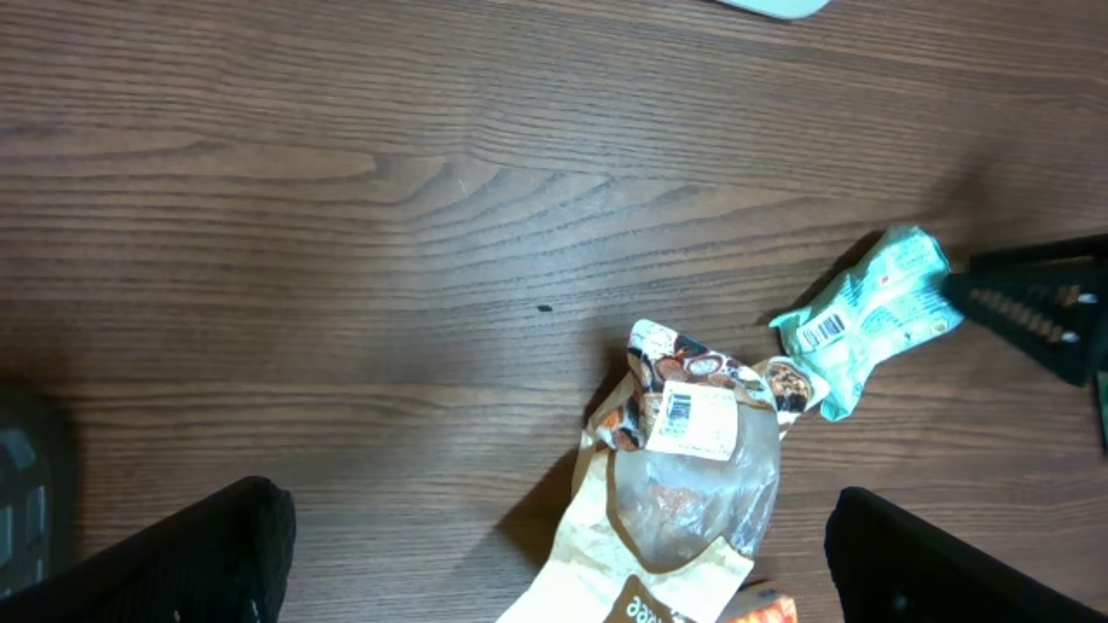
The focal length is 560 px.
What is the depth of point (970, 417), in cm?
39.6
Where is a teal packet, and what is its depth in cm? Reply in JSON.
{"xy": [878, 312], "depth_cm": 33.9}
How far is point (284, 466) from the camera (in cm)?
29.5
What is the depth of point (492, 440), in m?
0.32
